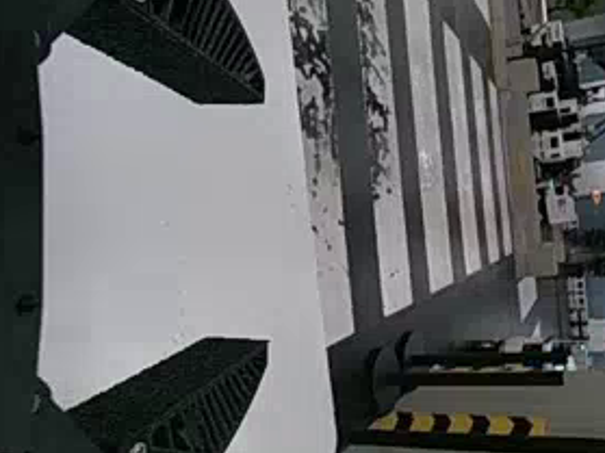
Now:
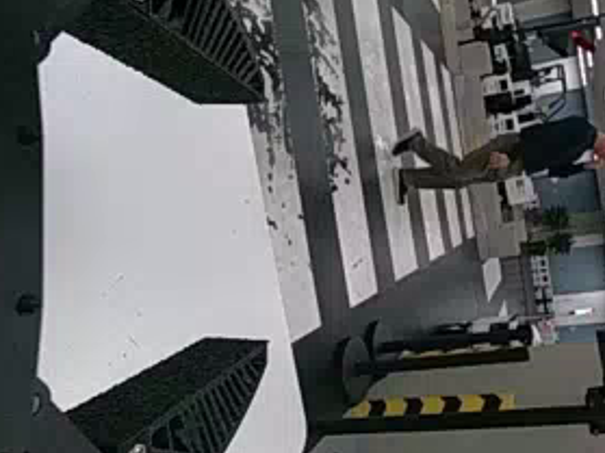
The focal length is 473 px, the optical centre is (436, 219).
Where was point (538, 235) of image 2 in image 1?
[577, 256]
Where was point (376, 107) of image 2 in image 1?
[421, 119]
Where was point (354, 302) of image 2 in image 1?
[389, 311]
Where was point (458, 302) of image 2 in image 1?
[492, 319]
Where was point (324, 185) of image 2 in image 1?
[366, 193]
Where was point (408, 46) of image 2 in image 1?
[457, 61]
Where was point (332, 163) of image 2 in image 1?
[376, 172]
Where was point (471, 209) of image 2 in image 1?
[510, 226]
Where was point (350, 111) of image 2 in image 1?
[396, 121]
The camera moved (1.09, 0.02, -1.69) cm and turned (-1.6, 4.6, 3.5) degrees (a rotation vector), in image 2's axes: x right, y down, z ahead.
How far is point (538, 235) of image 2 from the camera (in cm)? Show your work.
Match in image 1: (577, 256)
Lens distortion: small
With the camera's turn undone = (577, 256) rotated by (1.6, -4.6, -3.5) degrees = (538, 235)
Parallax in x = 538 - 538 = 0 px, too small to triangulate
Estimated depth ≈ 1379.1 cm
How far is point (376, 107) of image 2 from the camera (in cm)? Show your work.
Match in image 1: (421, 119)
Lens distortion: small
With the camera's turn undone = (421, 119) rotated by (1.6, -4.6, -3.5) degrees = (376, 107)
Parallax in x = 376 - 376 = 0 px, too small to triangulate
Estimated depth ≈ 328.5 cm
